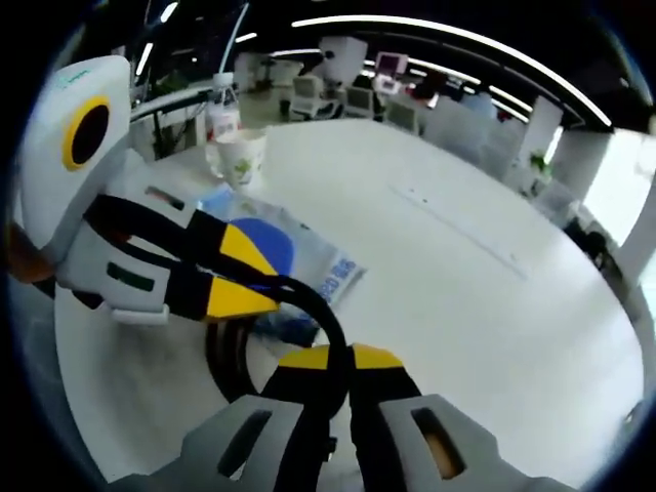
Prompt: Not the pixel distance, the real one: how far is the packet at (308, 267) from the cup at (241, 159)?
A. 246 mm
B. 175 mm
C. 125 mm
Response: B. 175 mm

Prompt: I'd like to know which is nearer the camera: the spot at pixel (435, 320) or the cup at (241, 159).
A. the spot at pixel (435, 320)
B. the cup at (241, 159)
Response: A. the spot at pixel (435, 320)

Prompt: Range to the packet at (308, 267)?
A. 202 mm
B. 136 mm
Response: A. 202 mm

Prompt: Check whether the distance from the camera to the spot at pixel (395, 69) is below 1000 mm.
A. No
B. Yes
Response: A. No

Prompt: Measure the spot at pixel (453, 92) to the spot at pixel (298, 127), straight line.
A. 4455 mm
B. 6898 mm
C. 2877 mm
D. 10682 mm
Response: C. 2877 mm

Prompt: What's the camera's distance to the spot at pixel (257, 119)?
A. 823 mm
B. 3214 mm
C. 417 mm
D. 1627 mm
Response: B. 3214 mm

Prompt: How much is the distance from the spot at pixel (395, 69) to the spot at pixel (392, 207)?
A. 5626 mm
B. 3250 mm
Response: B. 3250 mm

